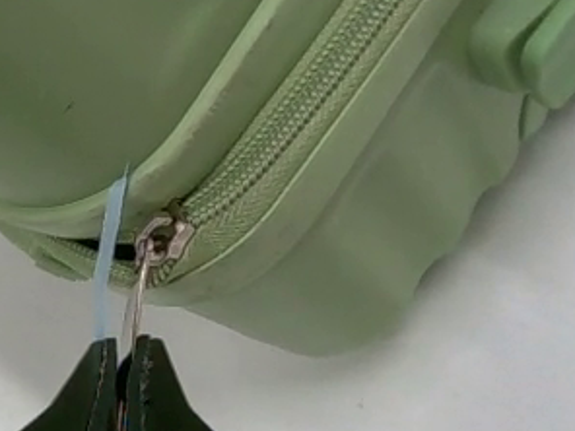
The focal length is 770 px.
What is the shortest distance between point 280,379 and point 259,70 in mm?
142

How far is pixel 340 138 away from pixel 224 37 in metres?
0.032

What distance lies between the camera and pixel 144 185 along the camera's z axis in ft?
0.500

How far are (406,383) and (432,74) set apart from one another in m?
0.104

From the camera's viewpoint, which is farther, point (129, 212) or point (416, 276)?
point (416, 276)

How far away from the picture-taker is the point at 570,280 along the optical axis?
242mm

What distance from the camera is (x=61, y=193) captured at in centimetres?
15.2

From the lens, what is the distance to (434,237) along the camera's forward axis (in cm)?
23.5

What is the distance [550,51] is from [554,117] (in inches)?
3.00

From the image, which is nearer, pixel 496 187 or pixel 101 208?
pixel 101 208

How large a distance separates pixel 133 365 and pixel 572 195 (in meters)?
0.170

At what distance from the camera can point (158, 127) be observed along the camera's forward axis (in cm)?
15.1

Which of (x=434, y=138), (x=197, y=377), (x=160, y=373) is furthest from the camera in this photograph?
(x=197, y=377)

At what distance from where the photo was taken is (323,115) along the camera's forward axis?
0.523ft

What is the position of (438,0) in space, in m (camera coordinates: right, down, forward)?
(0.030, -0.044, 0.167)

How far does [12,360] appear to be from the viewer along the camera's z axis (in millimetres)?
324

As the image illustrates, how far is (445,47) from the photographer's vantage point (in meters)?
0.192

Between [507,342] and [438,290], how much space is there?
0.027m

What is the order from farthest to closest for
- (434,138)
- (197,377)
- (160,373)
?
1. (197,377)
2. (434,138)
3. (160,373)

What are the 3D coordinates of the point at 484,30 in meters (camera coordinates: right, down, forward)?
(0.045, -0.044, 0.193)

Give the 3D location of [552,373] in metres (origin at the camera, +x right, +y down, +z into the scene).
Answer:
(0.075, 0.046, 0.234)

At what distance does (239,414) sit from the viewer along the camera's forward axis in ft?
0.884

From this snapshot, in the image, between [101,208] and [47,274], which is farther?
[47,274]
